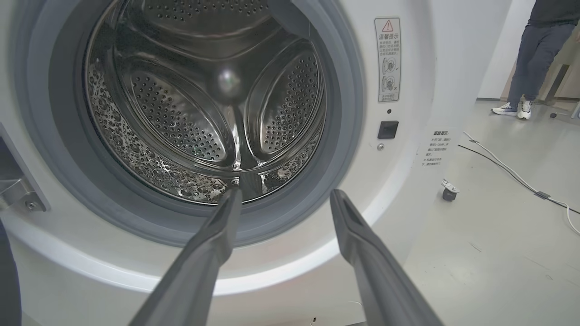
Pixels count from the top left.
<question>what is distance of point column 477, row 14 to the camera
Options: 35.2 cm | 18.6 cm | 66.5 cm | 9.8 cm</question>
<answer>18.6 cm</answer>
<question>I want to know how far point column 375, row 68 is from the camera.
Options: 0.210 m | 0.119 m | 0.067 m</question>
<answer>0.210 m</answer>
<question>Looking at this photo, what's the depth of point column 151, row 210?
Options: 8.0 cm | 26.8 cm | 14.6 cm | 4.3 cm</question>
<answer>26.8 cm</answer>
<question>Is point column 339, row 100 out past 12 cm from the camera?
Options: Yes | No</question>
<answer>Yes</answer>
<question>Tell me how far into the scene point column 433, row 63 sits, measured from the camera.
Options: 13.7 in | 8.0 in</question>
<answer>8.0 in</answer>
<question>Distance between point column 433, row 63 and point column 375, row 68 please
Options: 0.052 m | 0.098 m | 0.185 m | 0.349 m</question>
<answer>0.052 m</answer>
